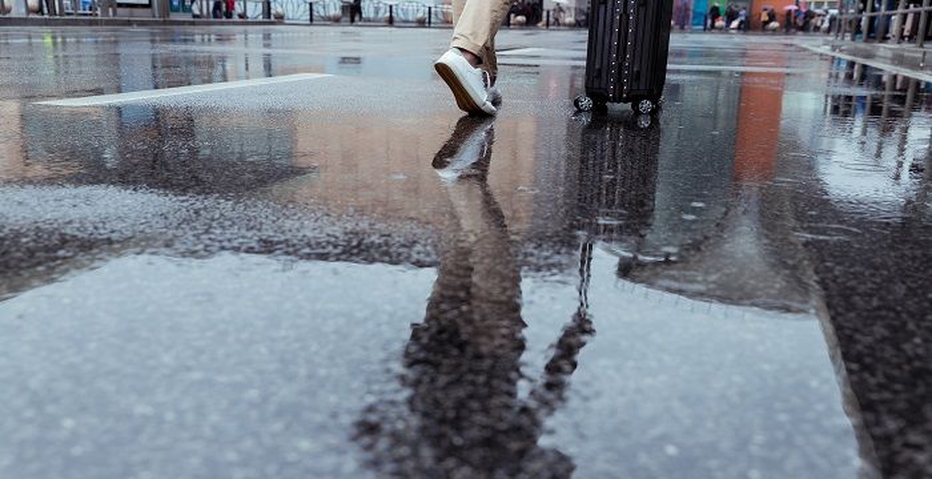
[request] Does the white sneaker @ <465, 83> measure less than 0.085 m from side to side?
[reply] no
[request] what depth is the white sneaker @ <465, 83> at
Tell me briefly.
[reply] Roughly 4.21 m.
